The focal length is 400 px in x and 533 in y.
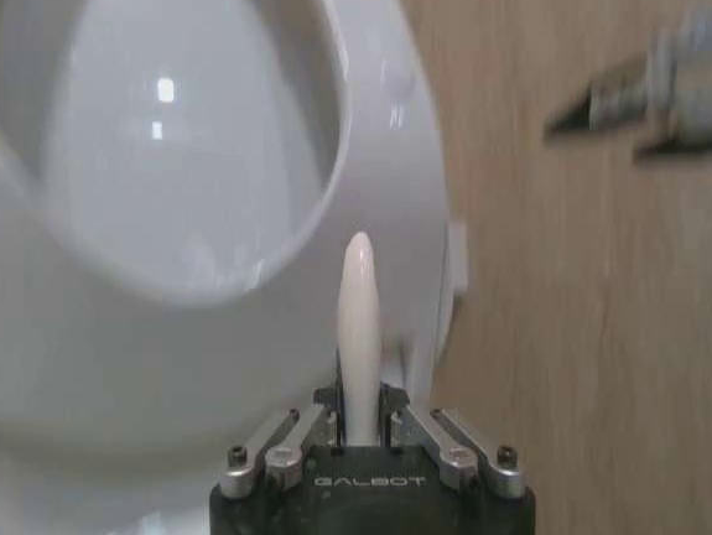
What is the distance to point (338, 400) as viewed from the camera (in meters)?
0.18

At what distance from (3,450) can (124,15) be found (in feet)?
0.73

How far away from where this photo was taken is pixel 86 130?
0.25 metres

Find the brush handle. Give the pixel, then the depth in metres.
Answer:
(358, 331), 0.179 metres

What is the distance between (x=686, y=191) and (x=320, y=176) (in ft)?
1.39

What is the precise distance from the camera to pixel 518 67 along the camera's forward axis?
2.077 ft

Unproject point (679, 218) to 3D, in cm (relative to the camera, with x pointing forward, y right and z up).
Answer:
(46.6, 36.6, 4.2)

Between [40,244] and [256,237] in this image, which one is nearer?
[40,244]

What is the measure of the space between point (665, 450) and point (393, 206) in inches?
17.54

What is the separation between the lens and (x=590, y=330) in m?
0.55

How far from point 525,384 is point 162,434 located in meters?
0.56

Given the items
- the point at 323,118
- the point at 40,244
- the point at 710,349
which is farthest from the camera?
the point at 710,349

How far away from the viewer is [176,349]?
0.21 m

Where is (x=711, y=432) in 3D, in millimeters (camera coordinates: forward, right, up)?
(447, 387, -136)

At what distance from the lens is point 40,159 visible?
0.23 m

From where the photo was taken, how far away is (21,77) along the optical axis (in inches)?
9.00

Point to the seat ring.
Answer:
[378, 196]

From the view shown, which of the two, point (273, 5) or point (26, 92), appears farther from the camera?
point (273, 5)

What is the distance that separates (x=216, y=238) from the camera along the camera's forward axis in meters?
0.28
